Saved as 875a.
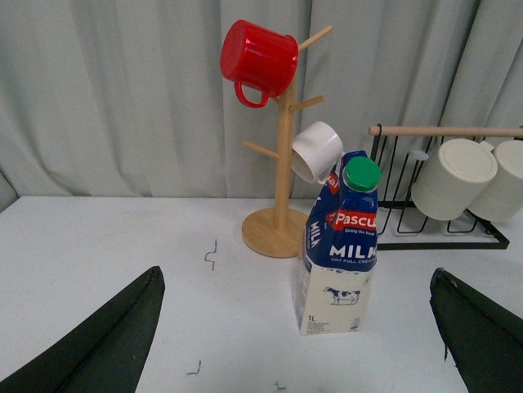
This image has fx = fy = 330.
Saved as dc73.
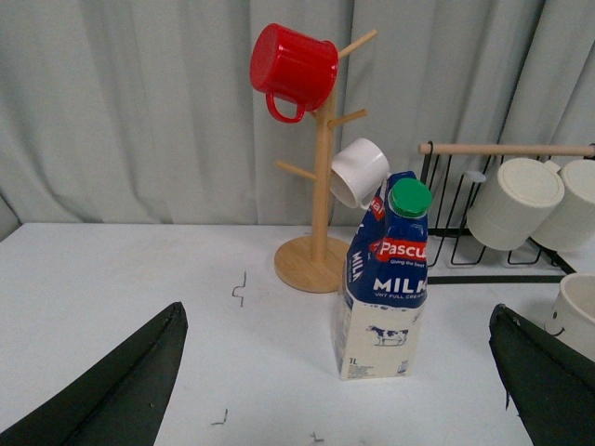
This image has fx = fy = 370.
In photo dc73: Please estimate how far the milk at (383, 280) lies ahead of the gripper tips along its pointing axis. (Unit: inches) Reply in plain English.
6.6 inches or so.
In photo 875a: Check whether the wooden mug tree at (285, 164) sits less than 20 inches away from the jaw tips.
yes
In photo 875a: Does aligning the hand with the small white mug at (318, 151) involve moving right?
yes
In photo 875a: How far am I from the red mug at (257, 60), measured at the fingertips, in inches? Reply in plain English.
My estimate: 12.2 inches.
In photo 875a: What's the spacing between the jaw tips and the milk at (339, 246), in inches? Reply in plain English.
Around 8.4 inches, I'd say.
